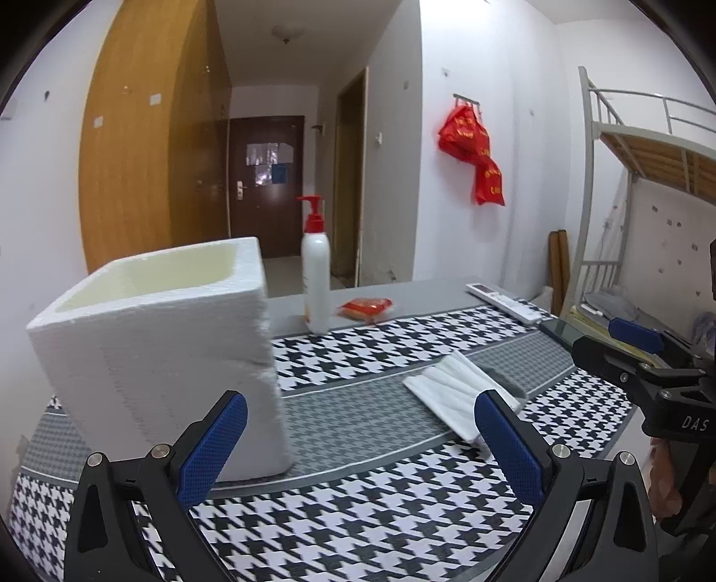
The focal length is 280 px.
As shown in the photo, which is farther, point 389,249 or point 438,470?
point 389,249

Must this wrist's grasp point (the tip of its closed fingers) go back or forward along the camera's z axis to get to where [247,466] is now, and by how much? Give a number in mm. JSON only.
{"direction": "forward", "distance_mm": 45}

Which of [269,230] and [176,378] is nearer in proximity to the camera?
[176,378]

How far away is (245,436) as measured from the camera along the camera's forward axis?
0.163 m

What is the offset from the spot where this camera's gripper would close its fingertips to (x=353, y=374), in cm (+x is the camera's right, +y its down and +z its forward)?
(-0.8, 4.2, 19.5)

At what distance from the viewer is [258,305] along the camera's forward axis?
0.444 ft

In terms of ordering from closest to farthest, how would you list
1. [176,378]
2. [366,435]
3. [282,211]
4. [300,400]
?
[176,378]
[366,435]
[300,400]
[282,211]

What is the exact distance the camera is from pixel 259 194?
10.913ft

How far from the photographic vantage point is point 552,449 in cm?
6.3

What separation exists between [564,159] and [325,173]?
2584 millimetres

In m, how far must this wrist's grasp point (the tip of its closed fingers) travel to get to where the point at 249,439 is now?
0.100

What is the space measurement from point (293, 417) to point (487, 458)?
0.193 m

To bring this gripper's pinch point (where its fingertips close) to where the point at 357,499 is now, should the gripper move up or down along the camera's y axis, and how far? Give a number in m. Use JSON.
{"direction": "down", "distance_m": 0.111}

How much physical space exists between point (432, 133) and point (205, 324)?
1.520 m

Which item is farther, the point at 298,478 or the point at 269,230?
the point at 269,230

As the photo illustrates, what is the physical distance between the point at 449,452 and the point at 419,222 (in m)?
1.356

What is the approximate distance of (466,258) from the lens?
5.305 ft

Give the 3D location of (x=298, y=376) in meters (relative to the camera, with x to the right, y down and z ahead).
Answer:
(-0.074, 0.078, 0.319)

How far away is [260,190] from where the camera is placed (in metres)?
3.316

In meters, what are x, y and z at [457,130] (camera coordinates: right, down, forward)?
(0.501, -0.936, 1.140)

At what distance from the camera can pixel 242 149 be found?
9.776 ft

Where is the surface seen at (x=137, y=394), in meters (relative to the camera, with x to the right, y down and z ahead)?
(-0.134, 0.050, 0.120)

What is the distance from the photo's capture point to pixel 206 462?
0.230ft

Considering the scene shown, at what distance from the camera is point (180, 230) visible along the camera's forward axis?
1.243 m

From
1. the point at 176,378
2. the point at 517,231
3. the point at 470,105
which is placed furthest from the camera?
the point at 517,231

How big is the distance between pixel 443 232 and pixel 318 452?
1.479m

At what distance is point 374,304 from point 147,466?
41.5cm
